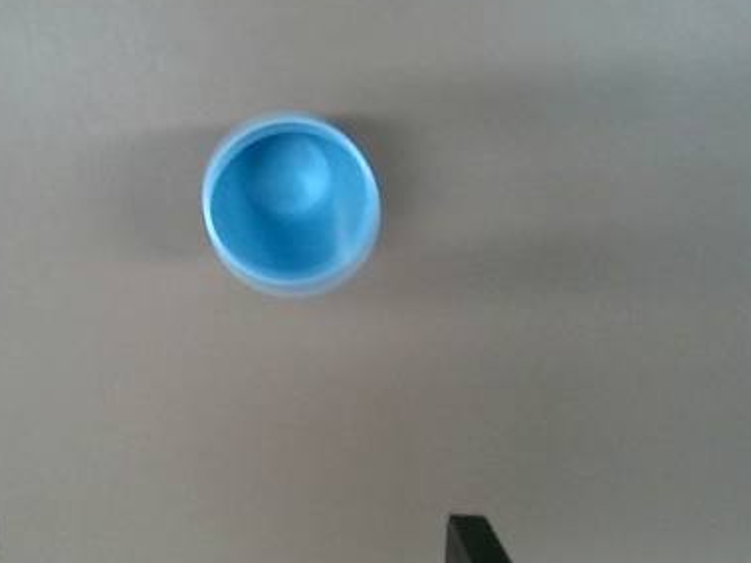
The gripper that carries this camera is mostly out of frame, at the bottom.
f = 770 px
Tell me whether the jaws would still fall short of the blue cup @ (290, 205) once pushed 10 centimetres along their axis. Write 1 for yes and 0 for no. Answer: 1
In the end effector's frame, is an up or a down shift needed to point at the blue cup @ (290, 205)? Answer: Up
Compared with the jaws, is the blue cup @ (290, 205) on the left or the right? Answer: Right
